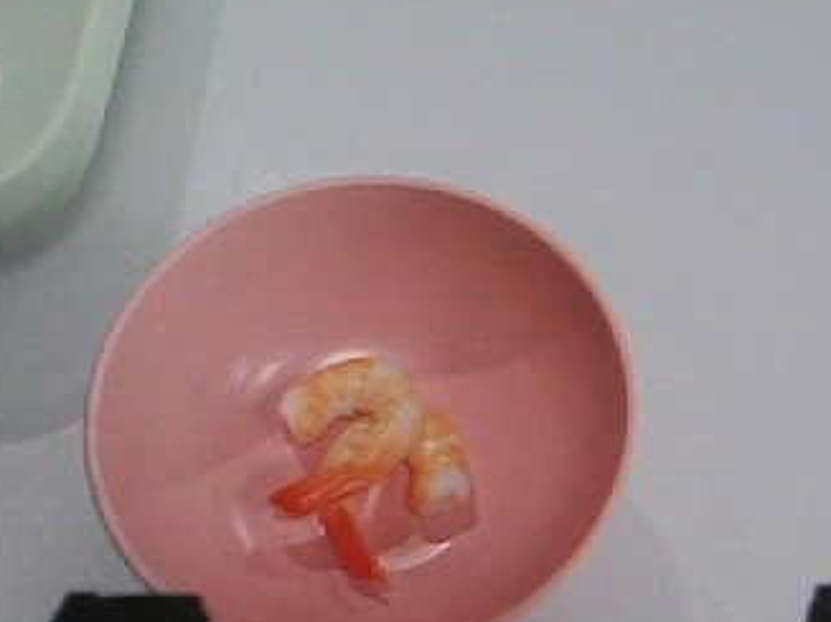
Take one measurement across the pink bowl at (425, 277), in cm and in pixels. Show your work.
Physical span ≈ 13.2 cm
Edge pixels: (87, 422), (631, 422)
Span in the image = 631 - 87 = 544 px
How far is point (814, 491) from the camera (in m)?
0.362
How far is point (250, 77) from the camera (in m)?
0.439
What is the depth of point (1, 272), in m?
0.397
